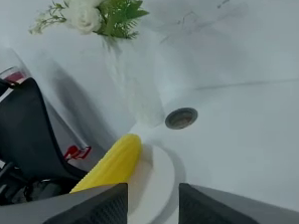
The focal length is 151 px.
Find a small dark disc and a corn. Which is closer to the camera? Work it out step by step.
Small dark disc: at (179, 119), depth ≈ 31.2 cm
Corn: at (107, 166), depth ≈ 21.1 cm
Comparison: 21.1 < 31.2
Closer: corn
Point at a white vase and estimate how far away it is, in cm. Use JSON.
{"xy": [137, 90], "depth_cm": 27.7}
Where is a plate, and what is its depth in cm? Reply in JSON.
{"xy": [156, 170], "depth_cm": 23.2}
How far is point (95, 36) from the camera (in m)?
0.444
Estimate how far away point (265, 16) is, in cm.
22.3
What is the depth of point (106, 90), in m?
0.583
